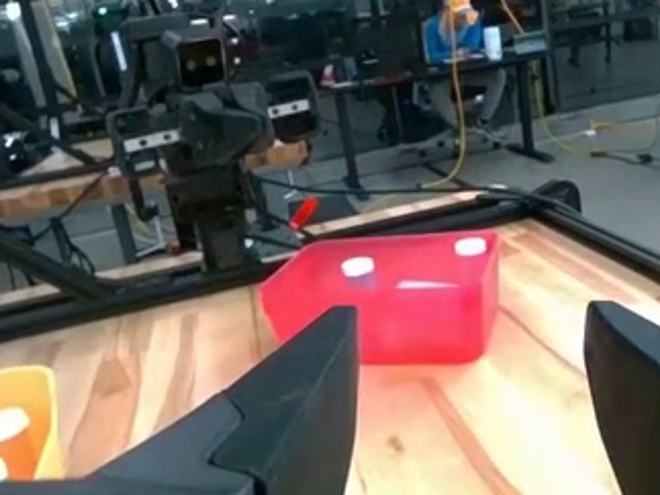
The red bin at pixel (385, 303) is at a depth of 50.4 centimetres.
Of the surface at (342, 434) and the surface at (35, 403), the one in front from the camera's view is the surface at (342, 434).
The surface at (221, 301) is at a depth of 73.7 centimetres.
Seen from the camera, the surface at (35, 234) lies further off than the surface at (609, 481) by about 140.2 centimetres.
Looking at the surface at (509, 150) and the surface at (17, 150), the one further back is the surface at (509, 150).
